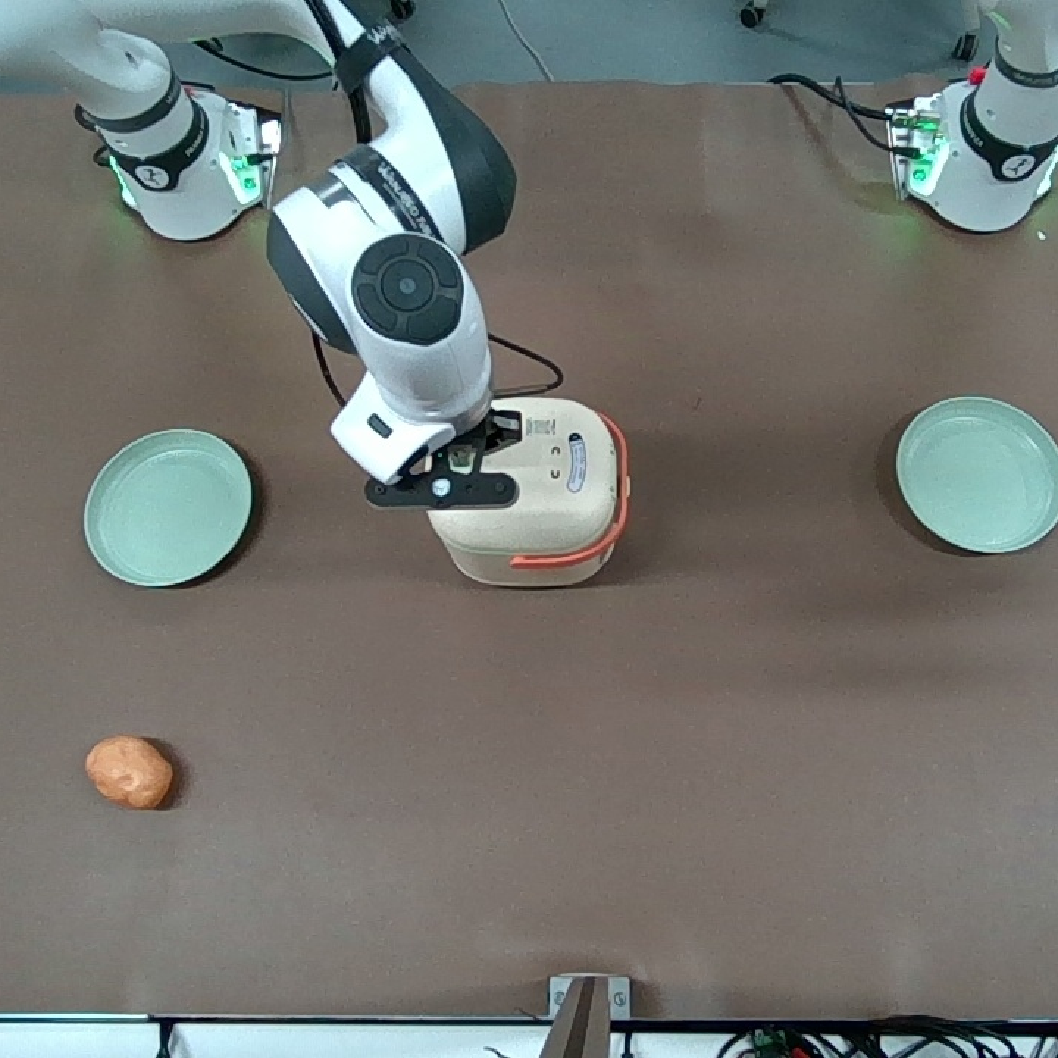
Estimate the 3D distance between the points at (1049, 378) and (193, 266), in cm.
111.3
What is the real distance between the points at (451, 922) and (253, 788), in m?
0.258
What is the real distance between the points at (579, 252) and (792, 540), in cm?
46.9
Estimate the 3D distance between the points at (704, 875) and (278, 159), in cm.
107.8
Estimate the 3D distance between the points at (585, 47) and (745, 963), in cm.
224.1
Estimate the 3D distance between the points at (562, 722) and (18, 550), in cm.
67.5
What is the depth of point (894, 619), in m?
1.086
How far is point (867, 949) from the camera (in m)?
0.971
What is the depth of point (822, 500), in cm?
114.8
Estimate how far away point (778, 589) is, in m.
1.109
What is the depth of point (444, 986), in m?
0.972
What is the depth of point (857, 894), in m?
0.995
